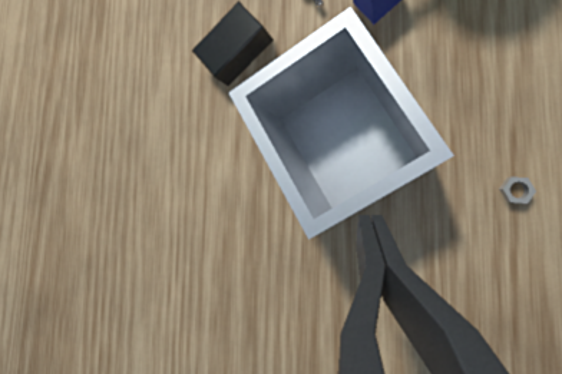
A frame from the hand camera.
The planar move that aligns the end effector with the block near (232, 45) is 0.08 m left and 0.06 m up.
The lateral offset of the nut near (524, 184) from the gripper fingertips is 0.11 m right.
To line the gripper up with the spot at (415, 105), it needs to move 0.03 m right.
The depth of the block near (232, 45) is 0.25 m.
